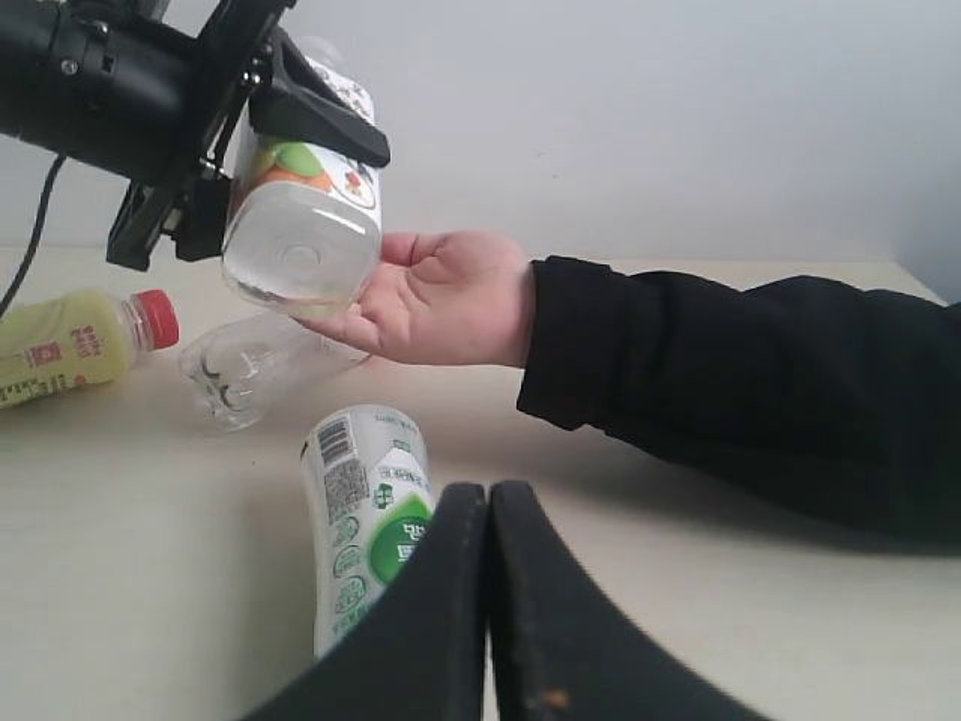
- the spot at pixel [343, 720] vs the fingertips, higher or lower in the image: lower
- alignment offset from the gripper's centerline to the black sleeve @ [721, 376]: right by 111 millimetres; down by 62 millimetres
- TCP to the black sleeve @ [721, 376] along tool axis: 206 millimetres
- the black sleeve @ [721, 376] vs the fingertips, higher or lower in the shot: higher
